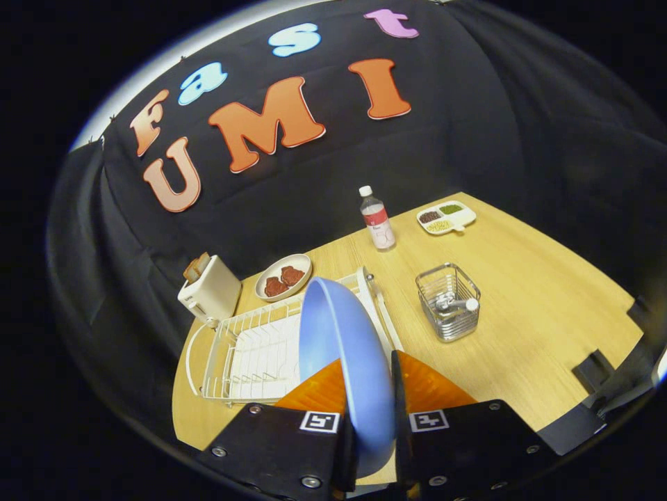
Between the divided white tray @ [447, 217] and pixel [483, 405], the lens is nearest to pixel [483, 405].
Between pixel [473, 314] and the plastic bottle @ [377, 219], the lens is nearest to pixel [473, 314].
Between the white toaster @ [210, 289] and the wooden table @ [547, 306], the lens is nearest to the wooden table.
